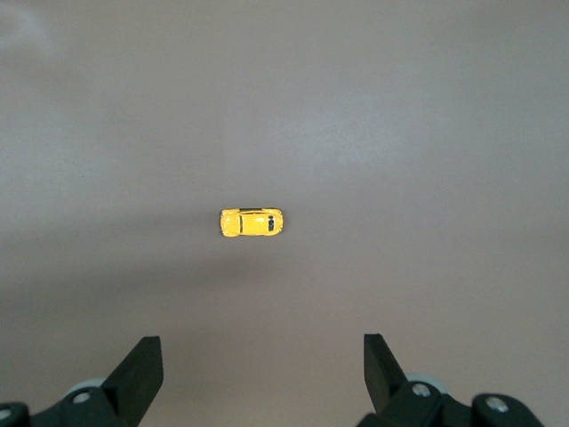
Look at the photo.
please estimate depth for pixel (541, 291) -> 61.7cm.
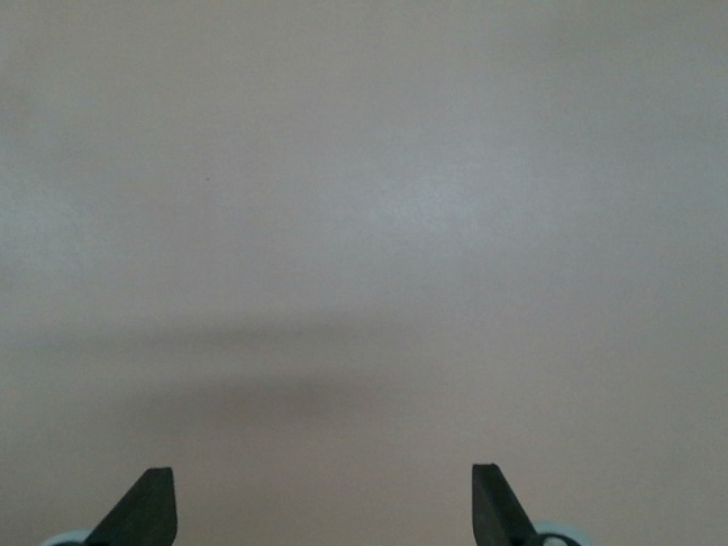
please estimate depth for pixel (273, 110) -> 63.1cm.
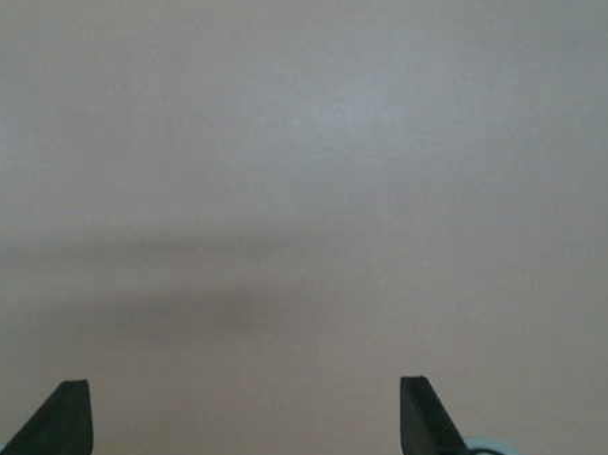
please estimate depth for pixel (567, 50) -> 63.6cm.
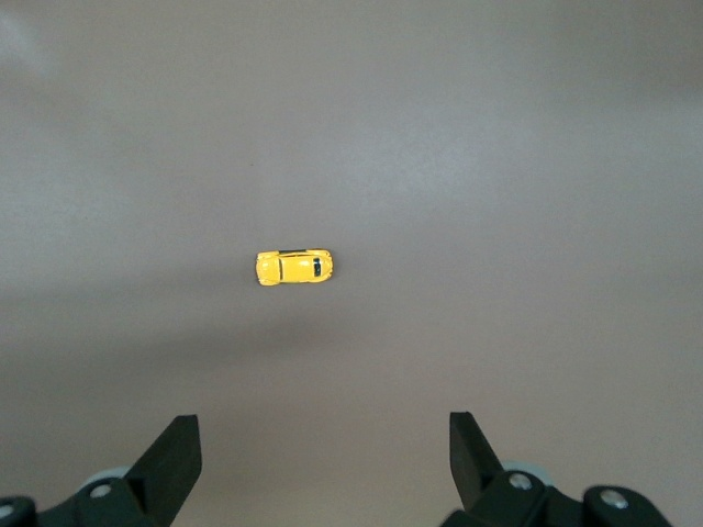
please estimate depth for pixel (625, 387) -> 63.6cm.
